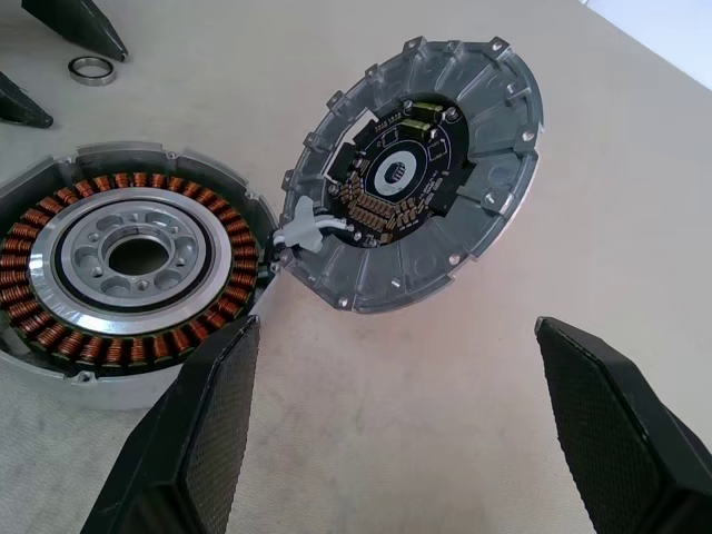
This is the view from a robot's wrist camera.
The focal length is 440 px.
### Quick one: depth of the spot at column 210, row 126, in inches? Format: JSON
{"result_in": 9}

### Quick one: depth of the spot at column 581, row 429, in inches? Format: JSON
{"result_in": 3}

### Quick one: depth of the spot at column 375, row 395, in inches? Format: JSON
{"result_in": 6}

